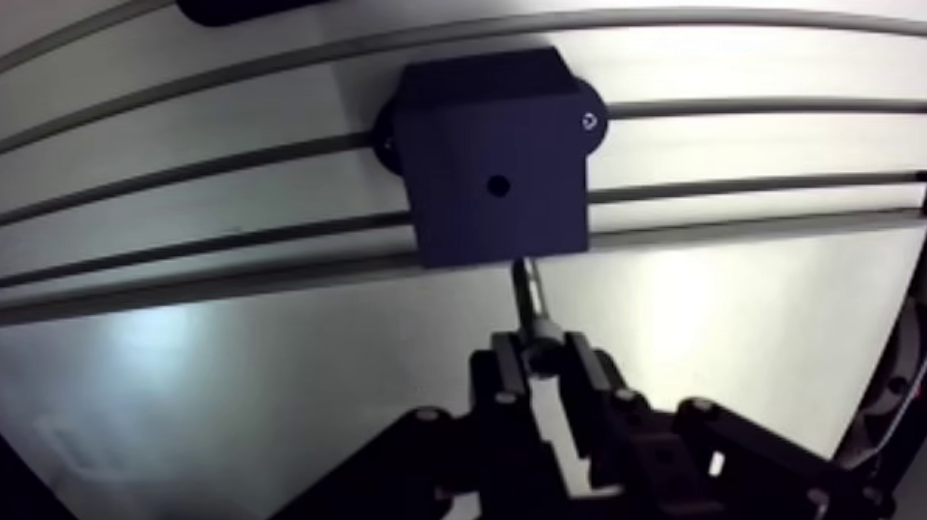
the dark blue cube-shaped block near (x=477, y=138) camera range (mm): 226
breadth of the dark blue cube-shaped block near (x=477, y=138) (mm): 107
the slim grey metal bolt near (x=527, y=300) depth estimate (mm): 187
